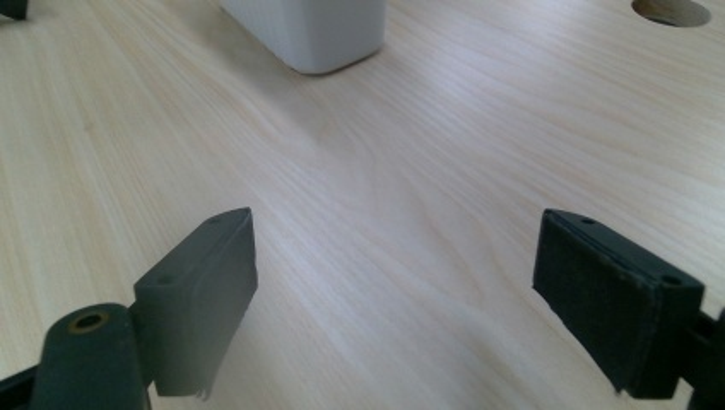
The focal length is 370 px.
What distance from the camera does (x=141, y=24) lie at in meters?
0.278

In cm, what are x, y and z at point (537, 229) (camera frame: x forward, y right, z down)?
(15.8, 7.5, 1.1)

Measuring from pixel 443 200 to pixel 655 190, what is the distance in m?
0.098

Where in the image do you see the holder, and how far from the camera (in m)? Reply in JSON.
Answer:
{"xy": [310, 28], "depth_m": 0.197}

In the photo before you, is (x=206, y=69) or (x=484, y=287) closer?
(x=484, y=287)

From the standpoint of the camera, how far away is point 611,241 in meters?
0.077

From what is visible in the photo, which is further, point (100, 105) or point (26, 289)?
point (100, 105)

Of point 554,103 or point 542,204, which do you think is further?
point 554,103

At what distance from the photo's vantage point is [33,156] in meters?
0.193

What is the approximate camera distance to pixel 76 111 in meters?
0.215

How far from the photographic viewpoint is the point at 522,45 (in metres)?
0.242

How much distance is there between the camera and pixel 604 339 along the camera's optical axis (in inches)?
2.92

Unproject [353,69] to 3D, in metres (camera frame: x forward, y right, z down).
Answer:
(0.231, -0.005, -0.084)

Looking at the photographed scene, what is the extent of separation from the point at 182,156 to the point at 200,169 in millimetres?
16

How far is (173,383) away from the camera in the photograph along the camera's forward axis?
0.066 meters

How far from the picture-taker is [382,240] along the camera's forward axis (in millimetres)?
156

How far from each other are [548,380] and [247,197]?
139mm

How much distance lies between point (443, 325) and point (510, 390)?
0.029 m
